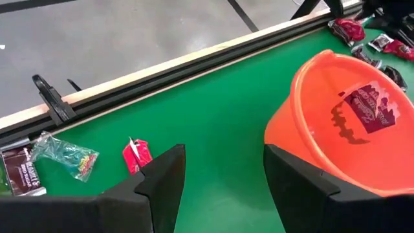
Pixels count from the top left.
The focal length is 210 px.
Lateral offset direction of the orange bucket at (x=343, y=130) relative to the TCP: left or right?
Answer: Right.
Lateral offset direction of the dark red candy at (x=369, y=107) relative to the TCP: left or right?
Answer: Right.
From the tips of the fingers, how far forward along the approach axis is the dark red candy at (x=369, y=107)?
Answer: 17.2 centimetres.
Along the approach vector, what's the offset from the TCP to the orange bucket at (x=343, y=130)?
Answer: 19.4 centimetres.
